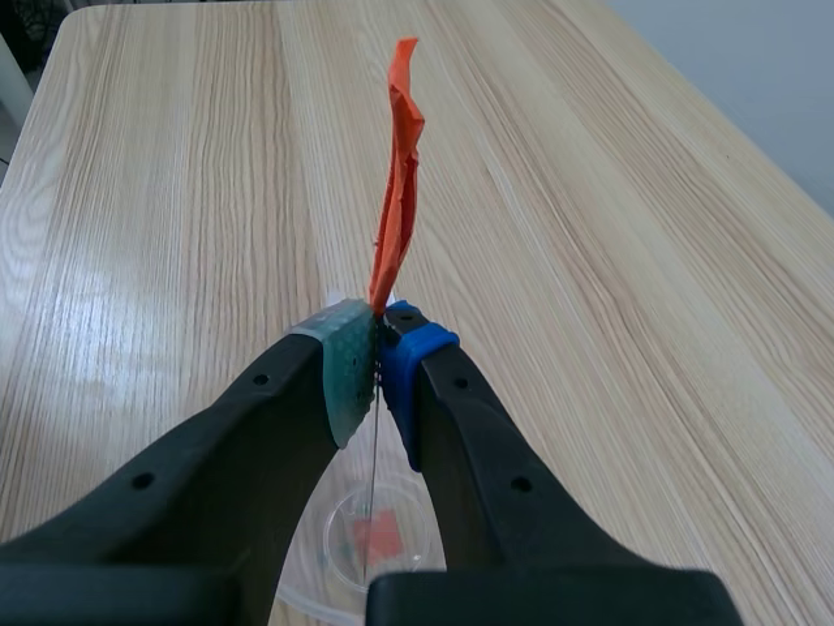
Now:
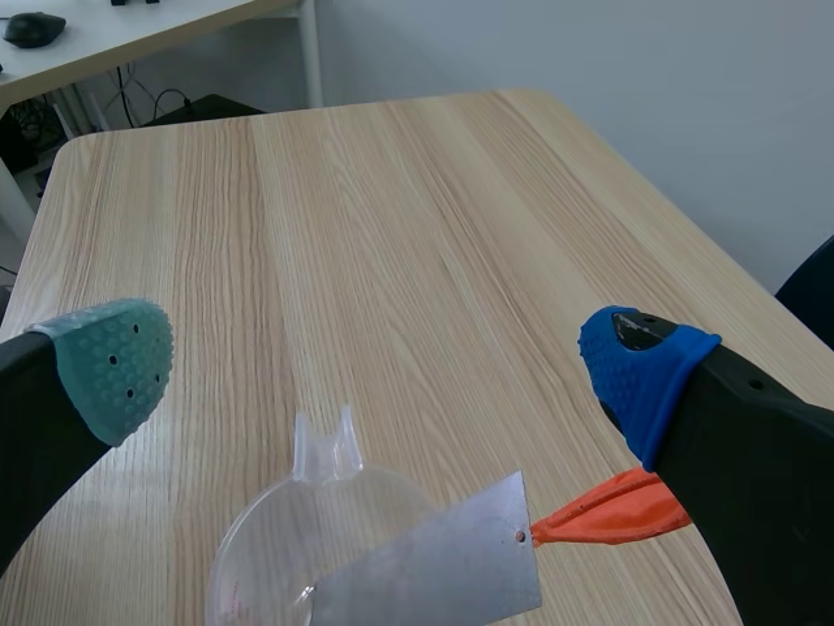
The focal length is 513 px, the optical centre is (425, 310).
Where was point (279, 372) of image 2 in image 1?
[303, 264]
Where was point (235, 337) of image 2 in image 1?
[255, 225]
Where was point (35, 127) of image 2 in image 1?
[40, 27]
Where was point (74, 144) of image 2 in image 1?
[81, 14]
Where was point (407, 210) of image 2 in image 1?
[447, 110]
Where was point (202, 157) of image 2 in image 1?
[223, 38]
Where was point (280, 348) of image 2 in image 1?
[305, 240]
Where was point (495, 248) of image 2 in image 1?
[543, 157]
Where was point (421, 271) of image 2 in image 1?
[461, 174]
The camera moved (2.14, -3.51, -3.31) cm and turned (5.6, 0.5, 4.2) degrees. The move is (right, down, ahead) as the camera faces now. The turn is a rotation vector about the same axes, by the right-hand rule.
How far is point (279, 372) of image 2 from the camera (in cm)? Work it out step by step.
In image 1: (303, 264)
Lens distortion: small
Corrected for the turn = (303, 264) rotated by (-5.6, -0.5, -4.2) degrees = (297, 323)
Shift in y = 323 - 372 = -49 px
Pixels from centre = 323 - 310 = 13 px
Depth = (focal length * move down - pixels from centre * move ahead) / shift = (513 * (-3.51) - 13 * (-3.31)) / (-49) = (-1800.63 - (-43.03)) / (-49) = -1757.6 / (-49) = 35.9 cm
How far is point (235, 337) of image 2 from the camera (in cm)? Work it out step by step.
In image 1: (255, 225)
Lens distortion: small
Corrected for the turn = (255, 225) rotated by (-5.6, -0.5, -4.2) degrees = (248, 288)
Shift in y = 288 - 337 = -49 px
Pixels from centre = 288 - 310 = -22 px
Depth = (focal length * move down - pixels from centre * move ahead) / shift = (513 * (-3.51) - (-22) * (-3.31)) / (-49) = (-1800.63 - 72.82) / (-49) = -1873.45 / (-49) = 38.2 cm
